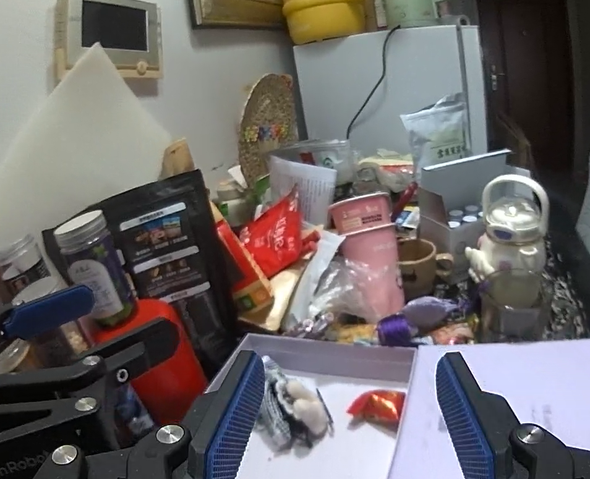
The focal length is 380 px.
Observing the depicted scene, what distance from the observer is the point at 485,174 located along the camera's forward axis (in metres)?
0.612

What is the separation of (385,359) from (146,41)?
65.4cm

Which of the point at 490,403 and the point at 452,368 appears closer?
the point at 490,403

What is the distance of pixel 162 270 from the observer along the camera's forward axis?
454mm

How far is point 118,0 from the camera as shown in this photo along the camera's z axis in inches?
20.28

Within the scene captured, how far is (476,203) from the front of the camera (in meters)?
0.632

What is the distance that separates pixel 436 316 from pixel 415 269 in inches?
4.33

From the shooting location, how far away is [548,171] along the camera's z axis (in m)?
3.120

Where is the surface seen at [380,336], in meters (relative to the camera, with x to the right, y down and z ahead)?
(0.096, 0.111, 0.416)

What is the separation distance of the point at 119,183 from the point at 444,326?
0.528 m

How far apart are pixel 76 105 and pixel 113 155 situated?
0.106m

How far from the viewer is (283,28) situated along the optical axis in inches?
41.77

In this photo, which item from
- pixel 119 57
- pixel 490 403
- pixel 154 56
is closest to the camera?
pixel 490 403

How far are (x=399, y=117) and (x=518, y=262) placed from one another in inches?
25.03

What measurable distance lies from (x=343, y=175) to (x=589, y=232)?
1.771ft

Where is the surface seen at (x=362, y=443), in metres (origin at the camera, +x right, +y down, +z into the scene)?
(0.065, 0.214, 0.355)

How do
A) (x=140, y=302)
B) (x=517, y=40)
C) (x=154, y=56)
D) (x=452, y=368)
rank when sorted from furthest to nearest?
1. (x=517, y=40)
2. (x=154, y=56)
3. (x=140, y=302)
4. (x=452, y=368)

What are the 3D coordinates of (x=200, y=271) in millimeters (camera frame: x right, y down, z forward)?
(-117, 38, 462)

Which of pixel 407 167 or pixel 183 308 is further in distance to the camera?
pixel 407 167

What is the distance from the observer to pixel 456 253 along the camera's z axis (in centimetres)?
55.7

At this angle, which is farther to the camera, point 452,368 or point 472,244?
point 472,244

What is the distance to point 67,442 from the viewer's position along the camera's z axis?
87mm

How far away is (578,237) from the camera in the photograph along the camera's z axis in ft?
2.073
